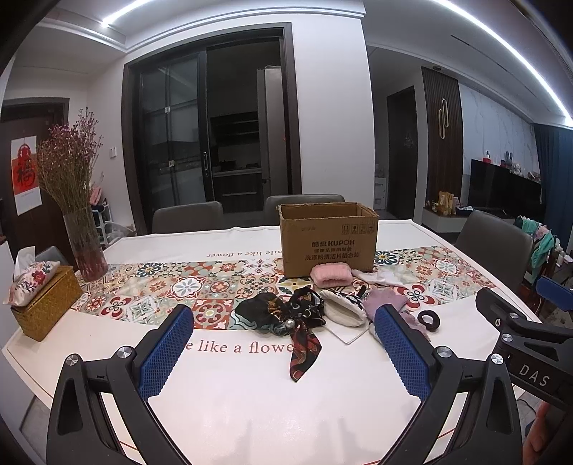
Distance of the surface at [206, 333] relative to the surface at [233, 275], in m? Number only.
0.21

Which is closest to the camera between the surface at [233, 275] and the surface at [122, 222]?
surface at [233, 275]

What's the distance to the surface at [206, 333] from the camera position, in m? Number only.
0.37

If I drew a straight line from the surface at [122, 222] to the surface at [379, 117], how long would it be, in m? Number only.
4.23

Along the camera's depth axis, how much farther is the surface at [431, 130] than the surface at [132, 302], in m? Number only.
1.58

How far is the surface at [132, 302] located from the surface at [431, 130], in m? Number only.
3.15

